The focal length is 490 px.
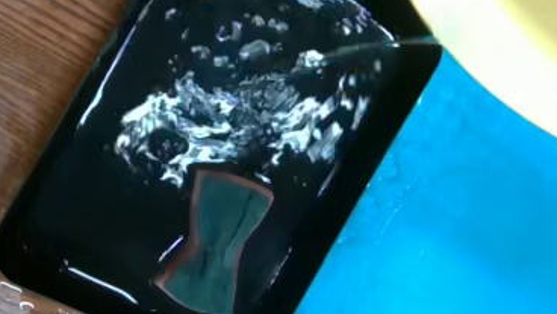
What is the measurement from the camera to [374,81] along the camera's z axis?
360 millimetres

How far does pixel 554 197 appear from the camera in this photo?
0.429 metres

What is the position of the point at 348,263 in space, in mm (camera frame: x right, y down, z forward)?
(52, 80, 370)

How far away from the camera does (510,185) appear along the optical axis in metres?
0.413

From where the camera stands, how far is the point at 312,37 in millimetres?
343

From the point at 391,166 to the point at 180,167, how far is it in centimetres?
15.7

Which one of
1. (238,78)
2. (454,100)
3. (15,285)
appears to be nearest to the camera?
(15,285)

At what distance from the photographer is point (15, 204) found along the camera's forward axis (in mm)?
273

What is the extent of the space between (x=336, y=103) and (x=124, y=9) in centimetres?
15.3

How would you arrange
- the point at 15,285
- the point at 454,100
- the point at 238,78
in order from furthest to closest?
the point at 454,100
the point at 238,78
the point at 15,285

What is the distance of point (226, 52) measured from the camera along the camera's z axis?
1.067 ft

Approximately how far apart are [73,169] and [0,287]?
0.089 metres

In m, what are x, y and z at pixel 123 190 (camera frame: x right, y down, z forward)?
(-0.101, 0.022, 0.310)

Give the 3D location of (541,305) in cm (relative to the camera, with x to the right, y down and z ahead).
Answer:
(22.8, 13.0, 43.6)

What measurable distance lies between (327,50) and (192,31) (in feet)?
0.306

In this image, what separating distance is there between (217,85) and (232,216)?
86mm

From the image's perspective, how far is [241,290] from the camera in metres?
0.337

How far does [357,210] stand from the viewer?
1.207 feet

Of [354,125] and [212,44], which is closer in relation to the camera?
[212,44]

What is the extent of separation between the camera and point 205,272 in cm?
31.0

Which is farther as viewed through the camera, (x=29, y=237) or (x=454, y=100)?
(x=454, y=100)

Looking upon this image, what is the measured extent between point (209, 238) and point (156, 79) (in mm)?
107

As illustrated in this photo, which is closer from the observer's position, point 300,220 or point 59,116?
point 59,116
